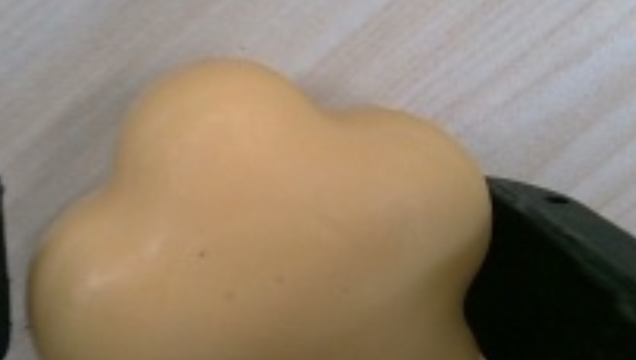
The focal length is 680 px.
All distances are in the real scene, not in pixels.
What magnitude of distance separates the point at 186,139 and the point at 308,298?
23 millimetres

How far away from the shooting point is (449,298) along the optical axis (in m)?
0.086

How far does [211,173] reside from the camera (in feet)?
0.244

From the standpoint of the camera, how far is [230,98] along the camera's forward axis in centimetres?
7.7

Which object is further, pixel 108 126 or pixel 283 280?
pixel 108 126

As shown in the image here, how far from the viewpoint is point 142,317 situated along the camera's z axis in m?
0.074

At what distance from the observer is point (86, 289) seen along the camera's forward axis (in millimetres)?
74

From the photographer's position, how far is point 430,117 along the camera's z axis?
0.401ft

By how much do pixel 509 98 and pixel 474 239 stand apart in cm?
4.5

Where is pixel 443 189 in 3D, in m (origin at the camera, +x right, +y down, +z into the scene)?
(0.014, 0.001, 0.084)

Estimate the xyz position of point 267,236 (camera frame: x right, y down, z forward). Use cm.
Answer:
(-0.6, 0.6, 7.6)

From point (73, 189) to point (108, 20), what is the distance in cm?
2.9

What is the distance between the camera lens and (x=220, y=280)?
0.075 m

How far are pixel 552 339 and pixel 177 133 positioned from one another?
5.0 centimetres

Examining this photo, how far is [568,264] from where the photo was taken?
0.082 m

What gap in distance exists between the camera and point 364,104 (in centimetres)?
12.0

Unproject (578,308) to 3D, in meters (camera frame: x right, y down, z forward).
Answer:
(0.028, 0.014, 0.081)

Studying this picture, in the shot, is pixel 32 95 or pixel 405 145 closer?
pixel 405 145

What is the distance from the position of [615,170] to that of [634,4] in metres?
0.028

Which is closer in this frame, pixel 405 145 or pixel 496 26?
pixel 405 145
